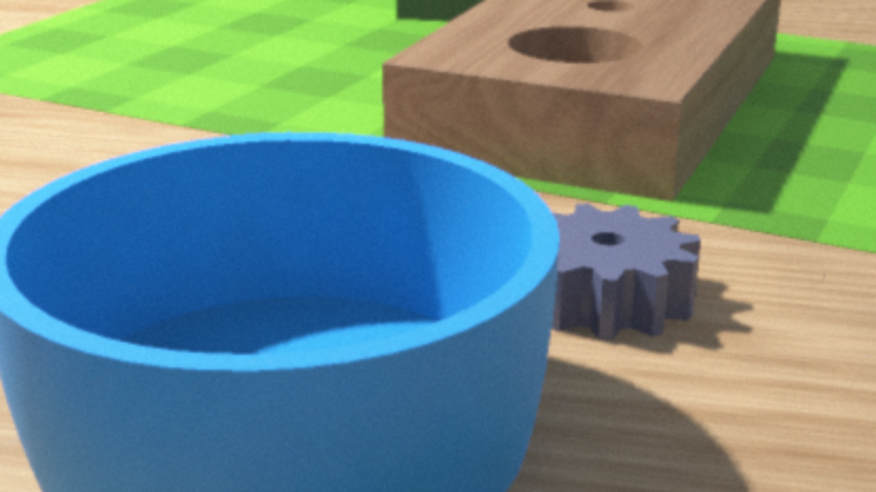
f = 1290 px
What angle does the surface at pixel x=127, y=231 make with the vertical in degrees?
3°
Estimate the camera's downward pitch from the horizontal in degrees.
25°
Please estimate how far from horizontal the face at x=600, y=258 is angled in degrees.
1°
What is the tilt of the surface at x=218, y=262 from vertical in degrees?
7°
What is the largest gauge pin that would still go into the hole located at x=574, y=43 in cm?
4 cm
